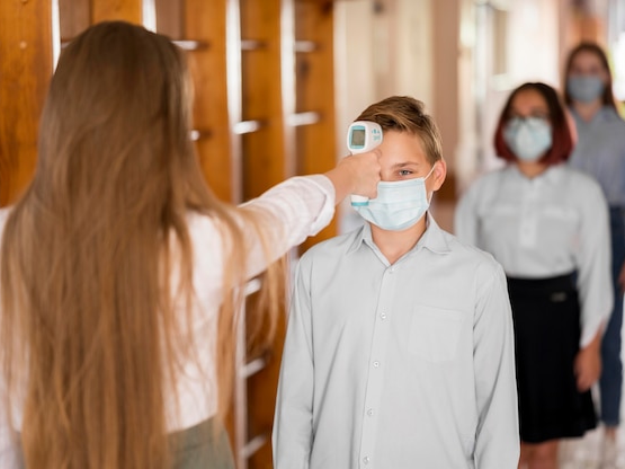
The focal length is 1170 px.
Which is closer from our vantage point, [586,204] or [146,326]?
[146,326]

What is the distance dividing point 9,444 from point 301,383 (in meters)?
0.64

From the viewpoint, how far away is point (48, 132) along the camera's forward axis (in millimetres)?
1689

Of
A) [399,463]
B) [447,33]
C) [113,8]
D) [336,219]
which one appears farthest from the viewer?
[447,33]

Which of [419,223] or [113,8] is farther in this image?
[113,8]

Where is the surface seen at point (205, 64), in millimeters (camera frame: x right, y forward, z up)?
(-338, 3701, 535)

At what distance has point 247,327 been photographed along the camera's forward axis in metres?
4.15

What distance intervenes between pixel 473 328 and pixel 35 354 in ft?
3.00

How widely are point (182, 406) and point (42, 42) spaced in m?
1.08

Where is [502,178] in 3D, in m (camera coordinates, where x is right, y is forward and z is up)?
(0.61, 3.78, 0.18)

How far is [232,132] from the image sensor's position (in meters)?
3.73

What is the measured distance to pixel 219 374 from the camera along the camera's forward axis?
5.97ft

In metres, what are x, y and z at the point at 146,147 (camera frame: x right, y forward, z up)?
(-0.24, 1.69, 0.13)

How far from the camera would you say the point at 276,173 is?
4266mm

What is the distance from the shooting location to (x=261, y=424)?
441 centimetres

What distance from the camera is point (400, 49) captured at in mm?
7985

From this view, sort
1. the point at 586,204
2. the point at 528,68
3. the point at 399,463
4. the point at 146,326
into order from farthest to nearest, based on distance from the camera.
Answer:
1. the point at 528,68
2. the point at 586,204
3. the point at 399,463
4. the point at 146,326

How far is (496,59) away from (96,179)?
785 cm

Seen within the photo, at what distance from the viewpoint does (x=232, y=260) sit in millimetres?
1743

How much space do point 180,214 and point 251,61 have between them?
2.59 metres

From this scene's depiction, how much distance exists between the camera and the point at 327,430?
7.53ft

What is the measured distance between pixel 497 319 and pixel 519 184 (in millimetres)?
1524

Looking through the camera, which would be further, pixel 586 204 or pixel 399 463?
pixel 586 204
